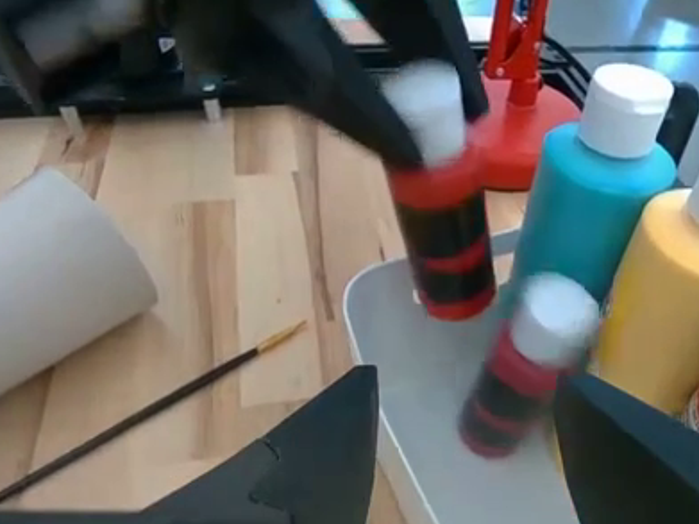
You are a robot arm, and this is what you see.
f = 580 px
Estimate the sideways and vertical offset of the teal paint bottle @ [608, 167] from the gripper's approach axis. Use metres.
Right by 0.056m, then up by 0.032m
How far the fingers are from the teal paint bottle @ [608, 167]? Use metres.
0.133m
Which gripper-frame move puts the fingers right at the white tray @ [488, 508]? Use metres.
Right by 0.019m, then down by 0.118m, then forward by 0.117m
